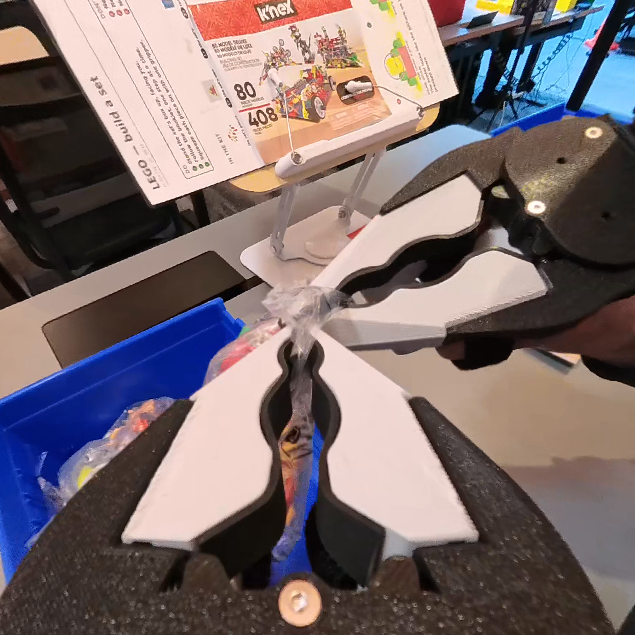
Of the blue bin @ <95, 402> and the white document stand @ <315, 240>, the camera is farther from the white document stand.
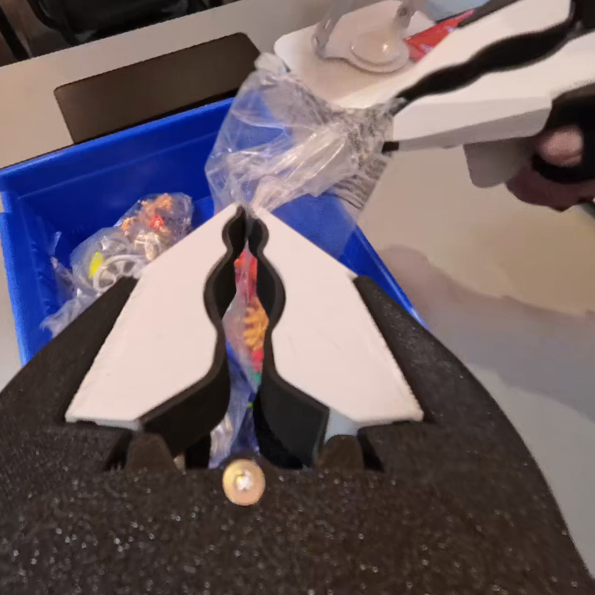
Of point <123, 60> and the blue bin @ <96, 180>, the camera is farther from point <123, 60>.
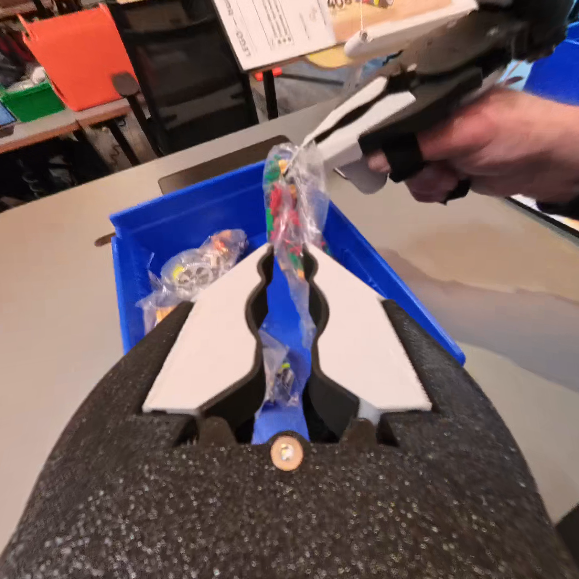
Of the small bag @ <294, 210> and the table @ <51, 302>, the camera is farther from the table.
